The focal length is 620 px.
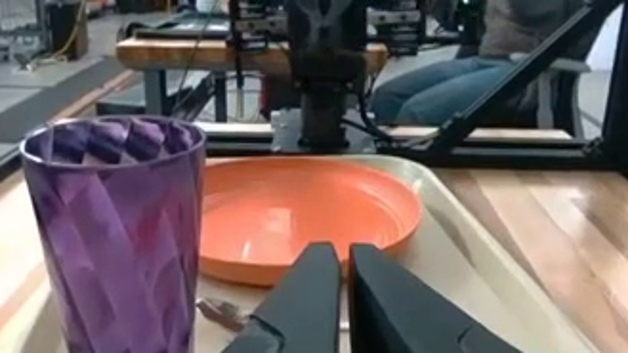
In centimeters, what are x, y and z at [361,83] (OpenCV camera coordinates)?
(5.7, -11.3, 74.4)

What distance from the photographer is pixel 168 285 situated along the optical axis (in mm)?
297

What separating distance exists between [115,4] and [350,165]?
17.903ft

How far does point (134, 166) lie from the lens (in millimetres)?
272

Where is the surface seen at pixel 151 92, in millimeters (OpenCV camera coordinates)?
(-490, -254, 1850)

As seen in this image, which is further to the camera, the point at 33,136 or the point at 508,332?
the point at 508,332

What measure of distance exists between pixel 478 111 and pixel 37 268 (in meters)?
0.511

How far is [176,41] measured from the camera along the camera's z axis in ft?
5.856

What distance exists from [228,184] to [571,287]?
33.0cm

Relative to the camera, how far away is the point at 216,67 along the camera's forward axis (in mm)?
1743

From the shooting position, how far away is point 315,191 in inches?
24.13

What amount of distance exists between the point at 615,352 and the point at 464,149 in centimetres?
38.4

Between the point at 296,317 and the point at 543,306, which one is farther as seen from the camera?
the point at 543,306

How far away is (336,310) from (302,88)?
68.6 cm

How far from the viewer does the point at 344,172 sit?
61.5 centimetres

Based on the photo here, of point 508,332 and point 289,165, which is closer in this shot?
point 508,332

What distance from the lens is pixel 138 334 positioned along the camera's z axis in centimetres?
29.6

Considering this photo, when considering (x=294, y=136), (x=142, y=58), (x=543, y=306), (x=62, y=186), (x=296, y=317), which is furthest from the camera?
(x=142, y=58)

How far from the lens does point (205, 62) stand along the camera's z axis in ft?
5.660

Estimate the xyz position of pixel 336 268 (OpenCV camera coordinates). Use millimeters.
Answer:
(3, 14, 95)

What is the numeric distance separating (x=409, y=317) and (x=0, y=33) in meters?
6.307

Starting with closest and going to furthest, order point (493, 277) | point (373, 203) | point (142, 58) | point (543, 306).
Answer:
point (543, 306) < point (493, 277) < point (373, 203) < point (142, 58)

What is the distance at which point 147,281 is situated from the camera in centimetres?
28.9
